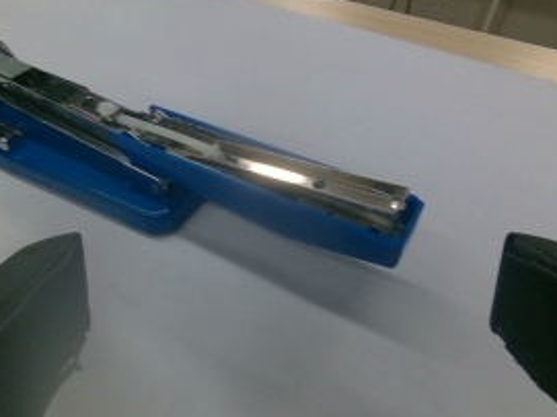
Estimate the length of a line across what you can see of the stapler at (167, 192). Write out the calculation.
Real span ≈ 4.7 cm
Endpoints: (153, 234), (194, 120)
Span in pixels = sqrt((194 - 153)^2 + (234 - 120)^2) = 121 px
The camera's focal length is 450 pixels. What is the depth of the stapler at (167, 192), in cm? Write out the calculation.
Depth = focal length * real span / span in pixels = 450 * 4.7 / 121 = 17.5 cm
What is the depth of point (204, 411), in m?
0.131
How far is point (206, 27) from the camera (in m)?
0.312
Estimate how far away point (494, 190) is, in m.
0.198
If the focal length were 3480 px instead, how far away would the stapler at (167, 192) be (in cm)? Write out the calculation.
Depth = focal length * real span / span in pixels = 3480 * 4.7 / 121 = 135.2 cm
